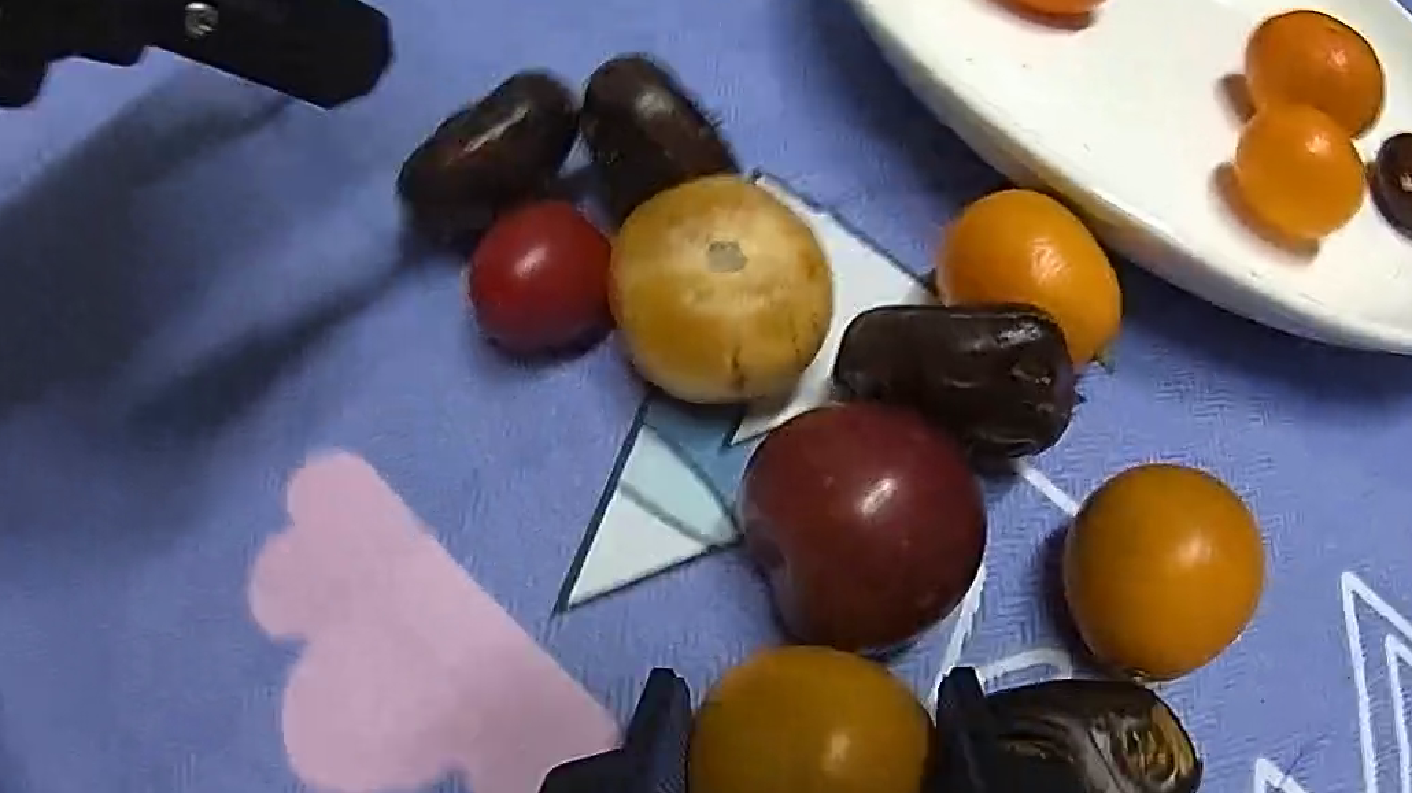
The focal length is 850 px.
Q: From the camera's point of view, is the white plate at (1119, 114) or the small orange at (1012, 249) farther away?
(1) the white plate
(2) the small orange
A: (1) the white plate
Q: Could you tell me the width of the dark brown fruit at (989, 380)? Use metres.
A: 0.021 m
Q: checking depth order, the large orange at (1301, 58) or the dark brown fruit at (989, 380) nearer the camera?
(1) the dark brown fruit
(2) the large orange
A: (1) the dark brown fruit
